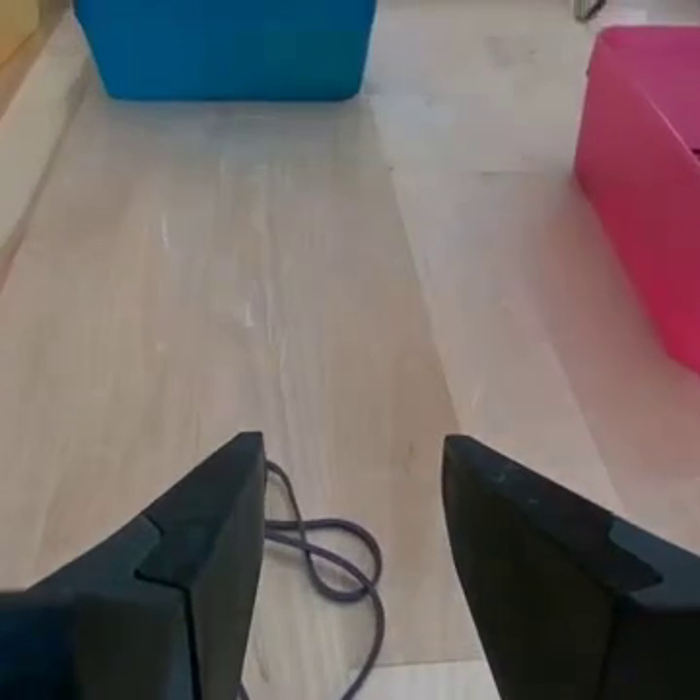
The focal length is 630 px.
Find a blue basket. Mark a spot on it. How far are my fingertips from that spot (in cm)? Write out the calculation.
Where the fingertips would meet: at (361, 461), depth: about 10.9 cm
Blue basket: at (181, 49), depth: about 38.1 cm
Ahead = object depth - fingertip depth = 38.1 - 10.9 = 27.2 cm
Right of the fingertips: about -8.3 cm
Down from the fingertips: about -20.4 cm
Straight-line distance = sqrt(ahead^2 + right^2 + down^2) = sqrt(27.2^2 + (-8.3)^2 + (-20.4)^2) = 35.0 cm
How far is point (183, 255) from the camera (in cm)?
29.7
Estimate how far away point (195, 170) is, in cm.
35.1
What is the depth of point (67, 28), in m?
0.501
